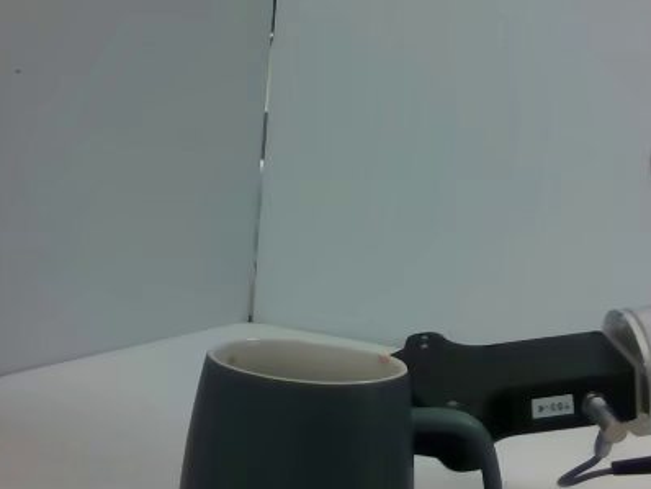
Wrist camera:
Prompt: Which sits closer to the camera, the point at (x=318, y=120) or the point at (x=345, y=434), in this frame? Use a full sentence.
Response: Of the point at (x=318, y=120) and the point at (x=345, y=434), nearest the camera position is the point at (x=345, y=434).

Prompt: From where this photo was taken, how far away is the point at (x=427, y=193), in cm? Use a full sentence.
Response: In this image, the depth of the point at (x=427, y=193) is roughly 89.5 cm.

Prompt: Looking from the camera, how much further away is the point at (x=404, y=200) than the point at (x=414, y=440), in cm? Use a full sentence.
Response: Relative to the point at (x=414, y=440), the point at (x=404, y=200) is further back by 48.5 cm.

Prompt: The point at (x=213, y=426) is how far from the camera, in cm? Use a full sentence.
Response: From the lens, the point at (x=213, y=426) is about 38.5 cm away.

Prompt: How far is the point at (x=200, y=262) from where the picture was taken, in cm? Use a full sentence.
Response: The point at (x=200, y=262) appears at a camera distance of 87.7 cm.

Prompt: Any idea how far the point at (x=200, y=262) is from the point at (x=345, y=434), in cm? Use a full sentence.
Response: The point at (x=200, y=262) and the point at (x=345, y=434) are 51.8 cm apart.

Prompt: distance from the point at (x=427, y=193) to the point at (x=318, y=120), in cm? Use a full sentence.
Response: The vector from the point at (x=427, y=193) to the point at (x=318, y=120) has a length of 12.7 cm.

